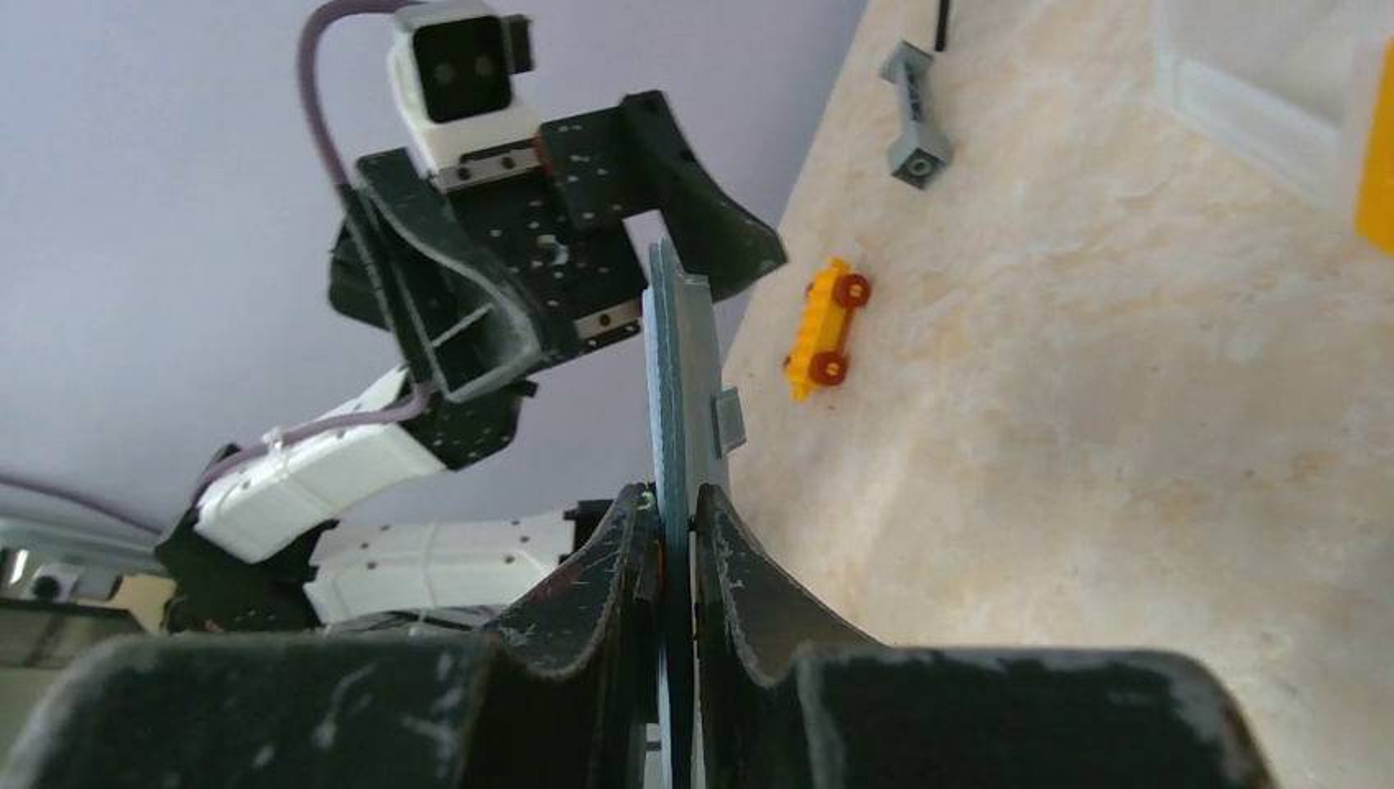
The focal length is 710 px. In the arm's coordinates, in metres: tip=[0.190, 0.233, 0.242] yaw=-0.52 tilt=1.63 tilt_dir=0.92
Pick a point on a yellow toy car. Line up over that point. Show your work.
Yellow toy car: at (839, 288)
Spot straight below the gripper: (1340, 715)
Error right in the picture ≈ -0.118 m
Error up in the picture ≈ 0.379 m
Picture right, in the arm's axes = (cos(yaw), sin(yaw)) = (cos(-0.52), sin(-0.52)) = (0.868, -0.497)
Picture up, in the arm's axes = (-sin(yaw), cos(yaw)) = (0.497, 0.868)
Move = error right × picture right + error up × picture up = -0.118 × (0.868, -0.497) + 0.379 × (0.497, 0.868) = (0.086, 0.388) m
Goal = tip + move = (0.190, 0.233) + (0.086, 0.388) = (0.276, 0.621) m
Distance to move = √(0.086² + 0.388²) = 0.397 m
Lined up to begin with (within 0.02 m)? 0.397 ≥ 0.02, so no
